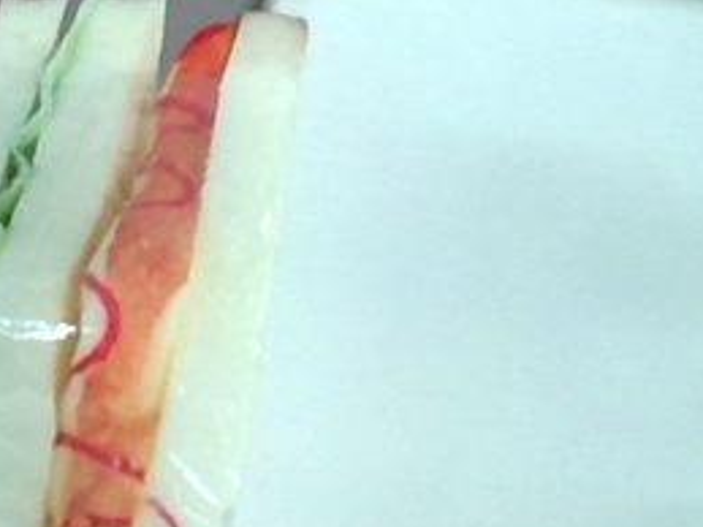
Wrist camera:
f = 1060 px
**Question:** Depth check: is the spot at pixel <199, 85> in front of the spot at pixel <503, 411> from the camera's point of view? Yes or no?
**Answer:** Yes

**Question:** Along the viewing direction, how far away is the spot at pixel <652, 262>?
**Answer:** Around 407 mm

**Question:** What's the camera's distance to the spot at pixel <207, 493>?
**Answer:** Around 113 mm

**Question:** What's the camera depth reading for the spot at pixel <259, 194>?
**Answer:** Around 129 mm

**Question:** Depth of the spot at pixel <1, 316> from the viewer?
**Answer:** Around 114 mm

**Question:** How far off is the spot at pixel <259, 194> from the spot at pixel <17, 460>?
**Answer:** Around 43 mm

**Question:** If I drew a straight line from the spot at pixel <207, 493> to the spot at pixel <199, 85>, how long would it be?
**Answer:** Around 54 mm

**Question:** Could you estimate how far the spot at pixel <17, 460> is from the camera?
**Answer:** Around 107 mm

